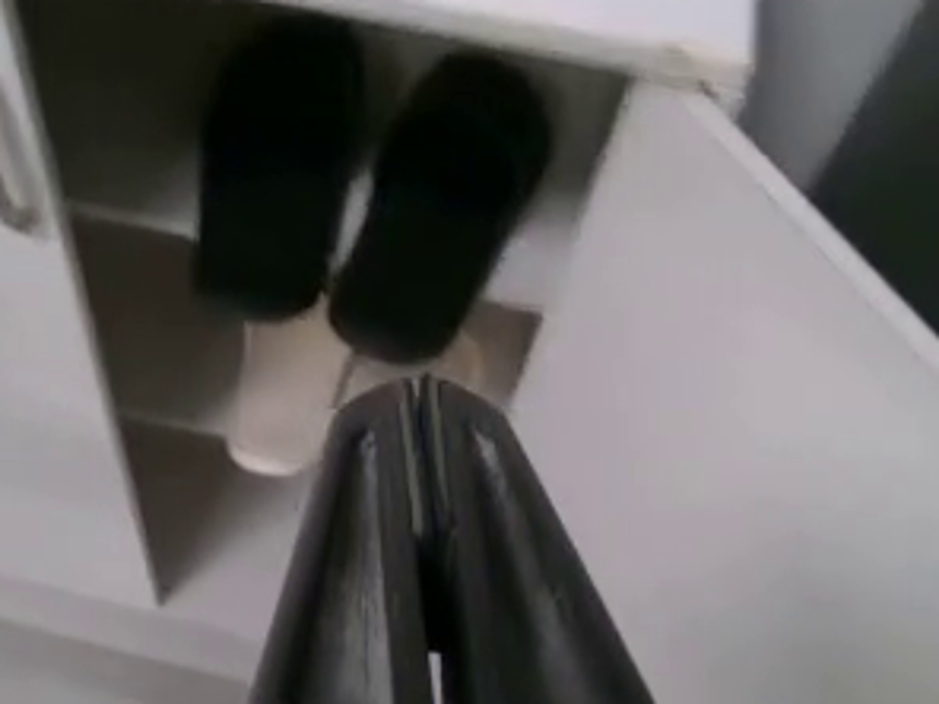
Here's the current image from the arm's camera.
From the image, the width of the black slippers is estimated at 93 millimetres.
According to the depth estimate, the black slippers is 663 millimetres from the camera.
